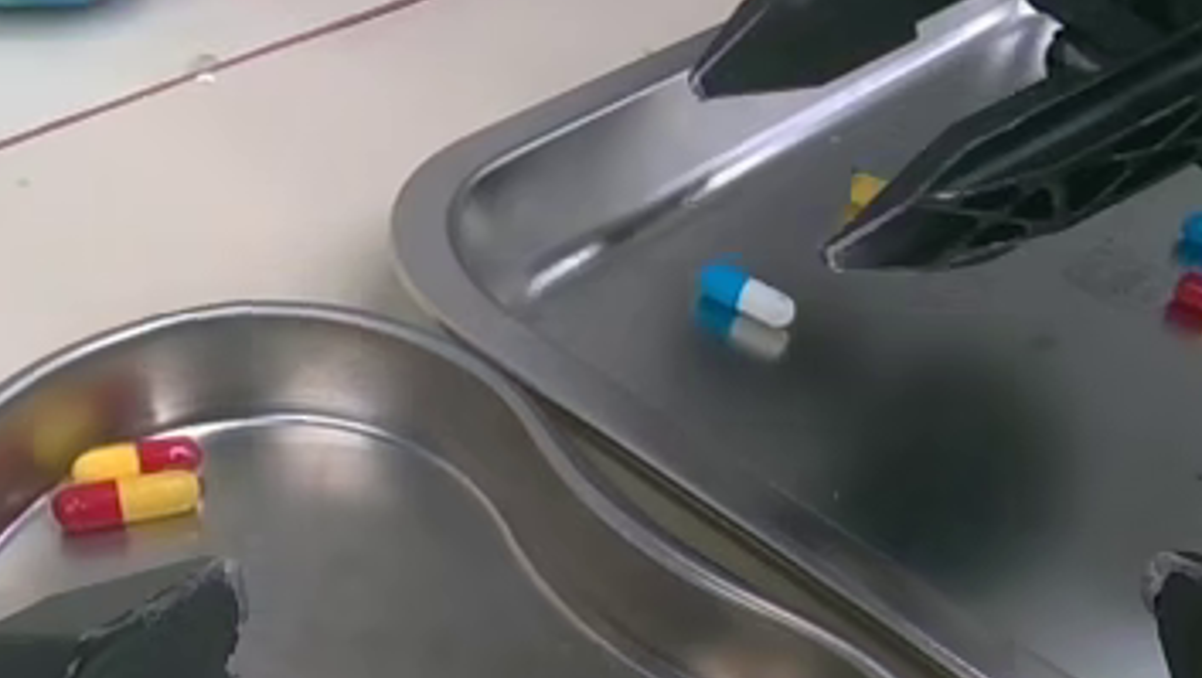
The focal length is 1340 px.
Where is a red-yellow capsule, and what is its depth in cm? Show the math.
Position in the image: (90, 509)
Endpoints: (56, 512), (198, 491)
Size in pixels = √((198 − 56)² + (512 − 491)²) = 144 px
True size ≈ 2.2 cm
Distance from the camera = focal length × true size ÷ size in pixels = 1340 × 2.2 ÷ 144 = 20.5 cm
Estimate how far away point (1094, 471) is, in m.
0.255
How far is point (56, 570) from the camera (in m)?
0.210
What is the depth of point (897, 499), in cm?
24.5
